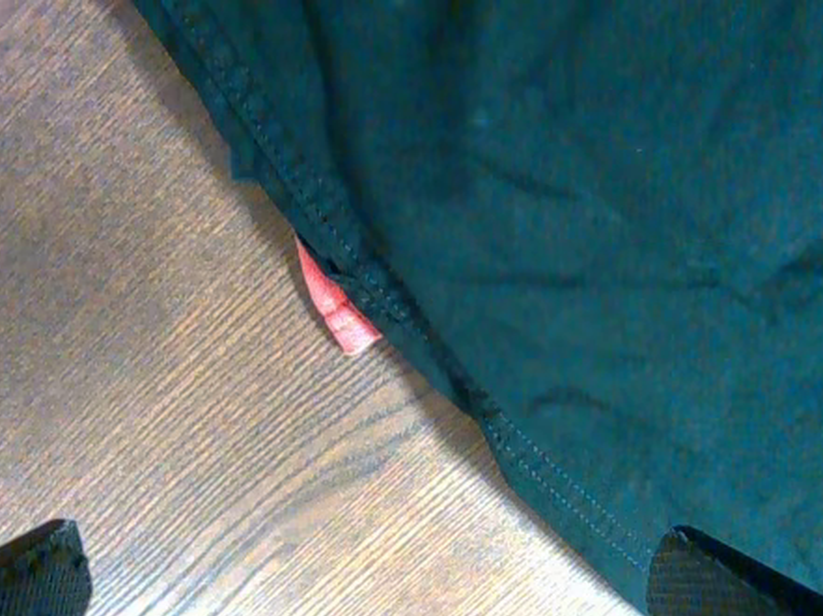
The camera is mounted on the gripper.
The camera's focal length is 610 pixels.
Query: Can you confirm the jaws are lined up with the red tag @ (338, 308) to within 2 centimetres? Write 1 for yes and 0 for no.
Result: 1
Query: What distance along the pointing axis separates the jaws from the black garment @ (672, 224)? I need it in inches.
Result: 5.2
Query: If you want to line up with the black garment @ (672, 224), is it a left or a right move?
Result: right
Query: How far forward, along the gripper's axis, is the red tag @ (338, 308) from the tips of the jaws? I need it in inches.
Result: 4.2
